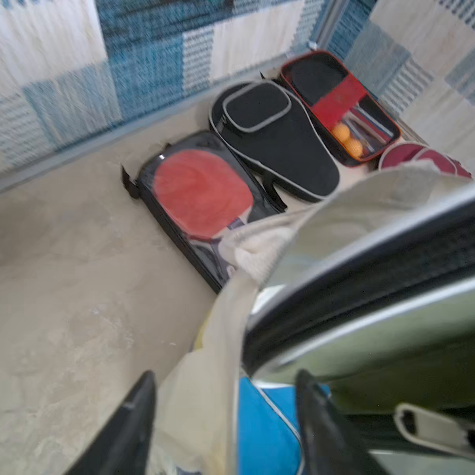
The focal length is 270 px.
[INFO] nearer to end effector the black case at (204,258) vs the red paddle at (204,195): The black case
